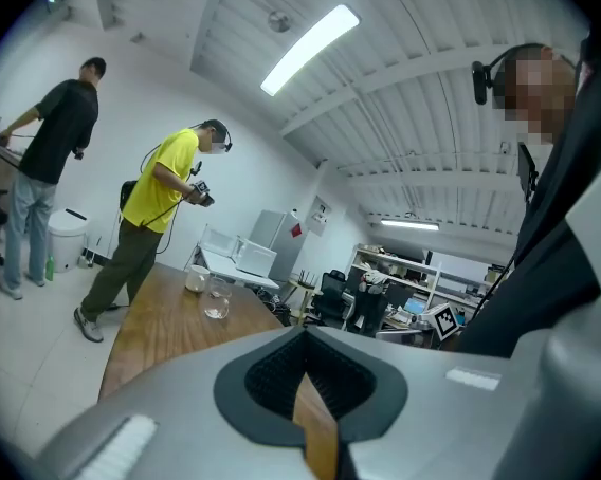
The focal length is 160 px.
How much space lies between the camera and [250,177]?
84.08 inches

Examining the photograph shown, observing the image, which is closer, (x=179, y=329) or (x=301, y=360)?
(x=301, y=360)

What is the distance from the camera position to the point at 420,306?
2018 mm

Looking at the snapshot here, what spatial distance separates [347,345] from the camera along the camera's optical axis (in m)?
0.08

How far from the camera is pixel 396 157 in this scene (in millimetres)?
1969

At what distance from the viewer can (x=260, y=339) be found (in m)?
0.08

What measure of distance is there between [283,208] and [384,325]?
7.673ft

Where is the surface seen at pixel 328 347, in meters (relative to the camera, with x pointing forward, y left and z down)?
(0.079, -0.016, 0.061)

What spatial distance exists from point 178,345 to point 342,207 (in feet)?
10.72

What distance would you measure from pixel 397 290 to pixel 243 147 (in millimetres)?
3364

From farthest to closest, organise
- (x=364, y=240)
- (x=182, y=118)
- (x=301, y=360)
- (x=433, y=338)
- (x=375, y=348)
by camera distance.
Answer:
(x=364, y=240)
(x=182, y=118)
(x=433, y=338)
(x=301, y=360)
(x=375, y=348)

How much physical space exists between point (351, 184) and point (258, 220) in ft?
6.29

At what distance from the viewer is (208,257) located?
1.24 metres

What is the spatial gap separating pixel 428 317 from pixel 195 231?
224.6 cm

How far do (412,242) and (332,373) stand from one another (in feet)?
14.05

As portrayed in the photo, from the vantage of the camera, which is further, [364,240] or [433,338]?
[364,240]

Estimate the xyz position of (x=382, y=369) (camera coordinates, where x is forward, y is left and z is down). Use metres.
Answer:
(0.054, -0.037, 0.058)

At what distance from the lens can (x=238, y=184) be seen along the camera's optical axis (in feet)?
6.74

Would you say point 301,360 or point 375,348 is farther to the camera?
point 301,360

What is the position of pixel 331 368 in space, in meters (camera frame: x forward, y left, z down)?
(0.073, -0.017, 0.072)

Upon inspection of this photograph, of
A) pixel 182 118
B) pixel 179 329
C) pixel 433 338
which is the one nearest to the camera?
pixel 433 338

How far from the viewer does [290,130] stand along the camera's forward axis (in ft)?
7.03

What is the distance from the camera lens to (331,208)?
299.2 cm
